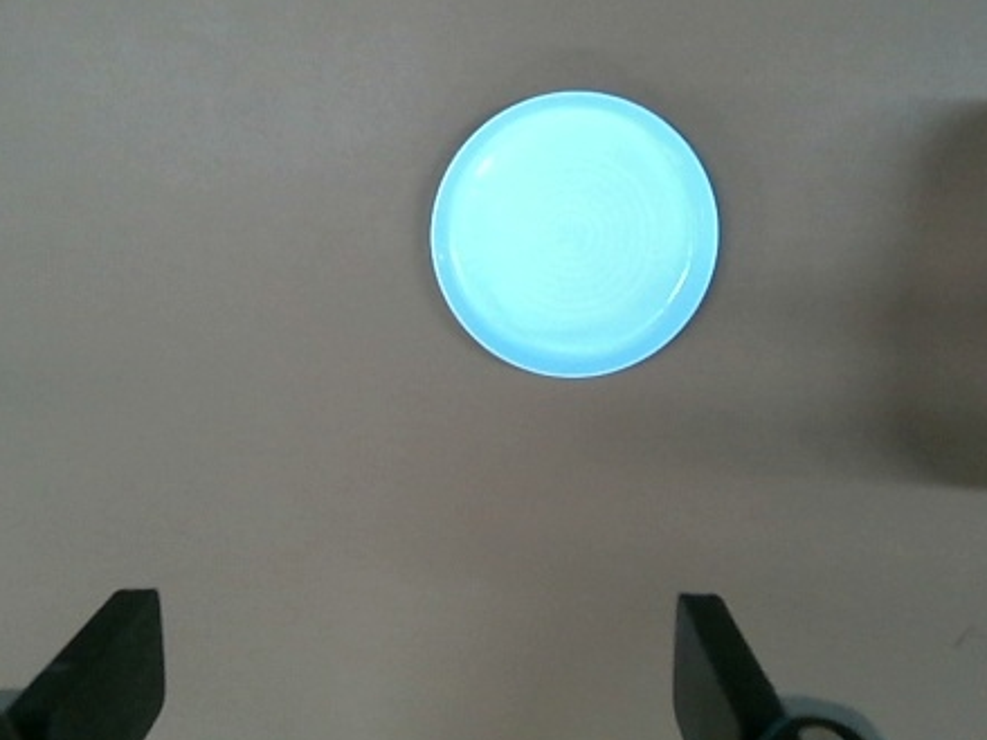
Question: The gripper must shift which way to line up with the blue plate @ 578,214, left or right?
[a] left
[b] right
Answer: [b] right

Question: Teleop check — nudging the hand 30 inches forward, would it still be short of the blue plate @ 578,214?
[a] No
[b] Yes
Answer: [a] No

